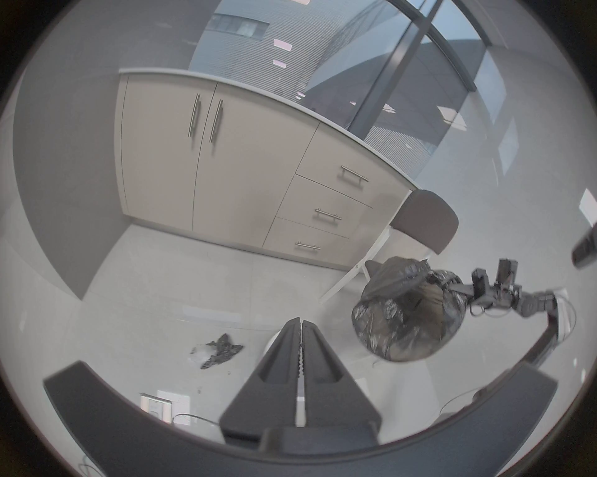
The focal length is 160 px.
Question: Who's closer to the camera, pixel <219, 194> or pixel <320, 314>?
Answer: Pixel <219, 194>

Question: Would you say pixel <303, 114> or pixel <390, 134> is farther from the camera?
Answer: Pixel <390, 134>

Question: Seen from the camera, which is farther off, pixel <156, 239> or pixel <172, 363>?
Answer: Pixel <156, 239>

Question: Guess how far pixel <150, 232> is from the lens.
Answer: About 71.0 centimeters

